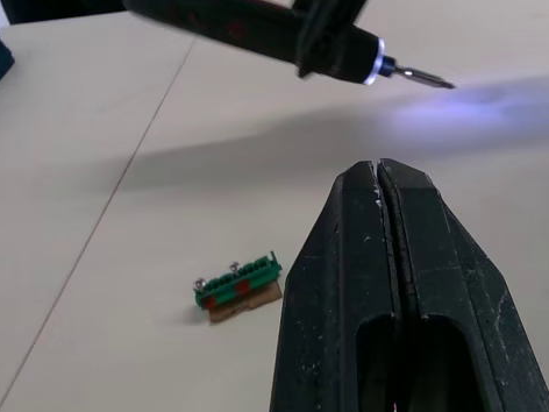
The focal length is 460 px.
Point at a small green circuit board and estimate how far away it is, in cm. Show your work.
Location: (252, 276)
Endpoints: (195, 301), (279, 264)
Apparent span = √((279 - 195)² + (301 - 264)²) = 92 px
Real span ≈ 4.8 cm
Distance = focal length · real span / apparent span = 460 · 4.8 / 92 = 24.0 cm
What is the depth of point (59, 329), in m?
0.26
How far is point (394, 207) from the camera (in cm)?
7.4
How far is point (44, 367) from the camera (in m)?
0.24
